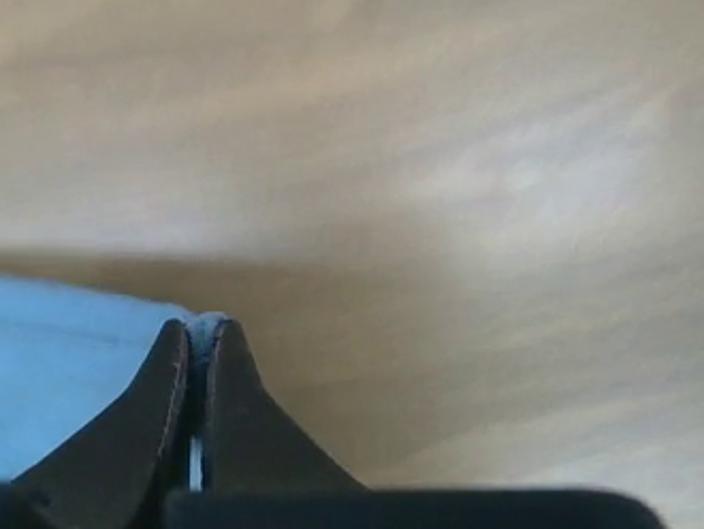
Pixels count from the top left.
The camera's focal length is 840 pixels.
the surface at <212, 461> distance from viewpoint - 3.4 in
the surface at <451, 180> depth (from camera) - 10.3 in
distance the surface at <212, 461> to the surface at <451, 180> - 7.4 in
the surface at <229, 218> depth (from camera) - 10.5 in
